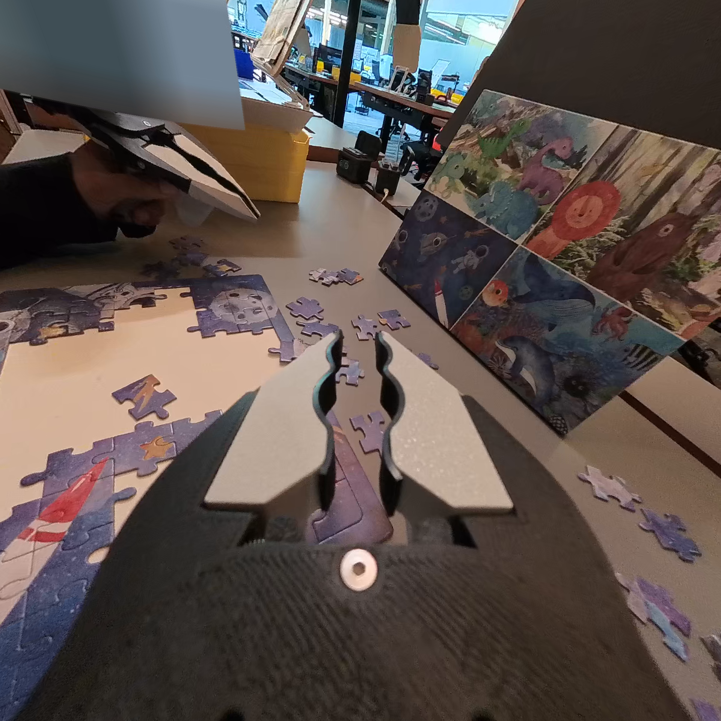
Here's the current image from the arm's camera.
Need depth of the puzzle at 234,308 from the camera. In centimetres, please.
About 30.2 cm

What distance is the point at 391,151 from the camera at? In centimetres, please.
About 382.3 cm

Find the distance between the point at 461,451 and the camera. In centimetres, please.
About 7.5 cm

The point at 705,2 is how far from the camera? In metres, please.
About 0.239 m

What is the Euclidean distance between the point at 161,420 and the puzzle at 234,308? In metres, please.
About 0.134 m

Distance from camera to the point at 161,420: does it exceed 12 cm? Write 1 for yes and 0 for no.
1

